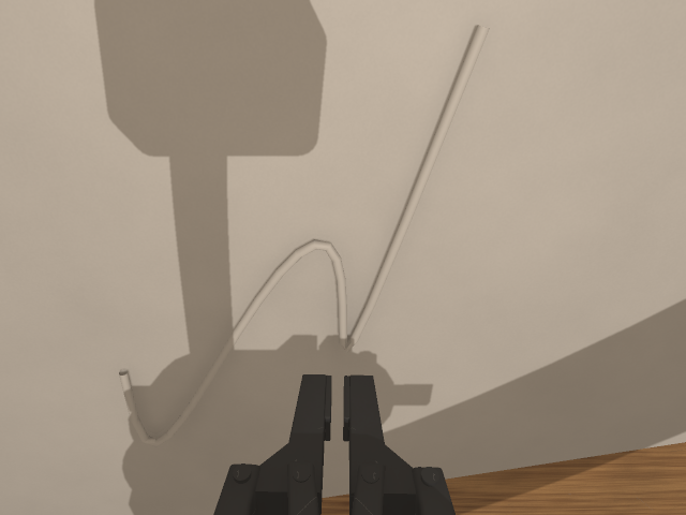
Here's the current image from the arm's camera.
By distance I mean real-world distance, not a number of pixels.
Tell me how far it is between pixel <467, 427> and pixel <387, 46>. -> 6.6 in
Tell me how far it is between pixel <170, 284> and pixel <197, 456>. -> 3.9 in
Tell me how far it is between pixel <565, 223> and pixel <325, 485>. -> 6.7 in
What's the depth of pixel <304, 252> in this frame? -> 5.9 in
Determine whether pixel <565, 223> is positioned farther from the camera than pixel <467, 427>. True or false? -> False
